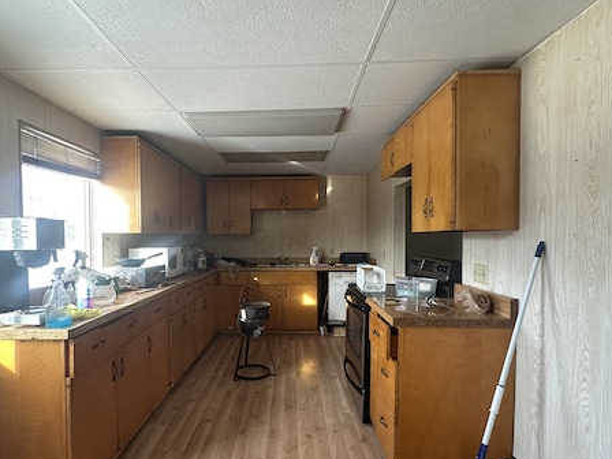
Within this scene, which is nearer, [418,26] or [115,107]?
[418,26]

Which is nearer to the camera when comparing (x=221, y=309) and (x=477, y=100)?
(x=477, y=100)

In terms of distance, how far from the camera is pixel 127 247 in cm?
351

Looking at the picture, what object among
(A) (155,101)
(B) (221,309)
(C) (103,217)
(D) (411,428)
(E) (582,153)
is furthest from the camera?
(B) (221,309)

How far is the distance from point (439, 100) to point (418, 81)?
172 mm

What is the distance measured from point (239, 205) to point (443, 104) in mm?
3650

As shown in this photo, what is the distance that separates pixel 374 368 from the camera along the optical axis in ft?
7.97

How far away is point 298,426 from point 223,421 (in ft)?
1.76

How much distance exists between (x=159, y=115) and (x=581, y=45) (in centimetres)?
240

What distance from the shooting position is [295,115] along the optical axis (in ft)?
9.00

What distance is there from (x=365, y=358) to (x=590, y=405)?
129 centimetres

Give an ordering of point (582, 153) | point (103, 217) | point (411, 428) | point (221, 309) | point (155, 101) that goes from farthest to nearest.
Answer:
point (221, 309)
point (103, 217)
point (155, 101)
point (411, 428)
point (582, 153)

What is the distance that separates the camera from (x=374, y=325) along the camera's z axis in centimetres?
239

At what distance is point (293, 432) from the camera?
2.44 m

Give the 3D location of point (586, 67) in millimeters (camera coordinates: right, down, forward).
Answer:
(1092, -630, 1625)

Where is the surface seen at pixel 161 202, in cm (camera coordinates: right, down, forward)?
(-141, -25, 354)

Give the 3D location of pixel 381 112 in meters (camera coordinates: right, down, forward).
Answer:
(0.52, -0.82, 2.78)

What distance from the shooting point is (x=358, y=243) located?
18.8 feet

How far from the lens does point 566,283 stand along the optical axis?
1.70 metres

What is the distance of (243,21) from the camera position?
5.13 ft

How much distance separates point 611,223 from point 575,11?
85 centimetres

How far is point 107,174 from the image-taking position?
9.89ft

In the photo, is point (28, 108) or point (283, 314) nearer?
point (28, 108)
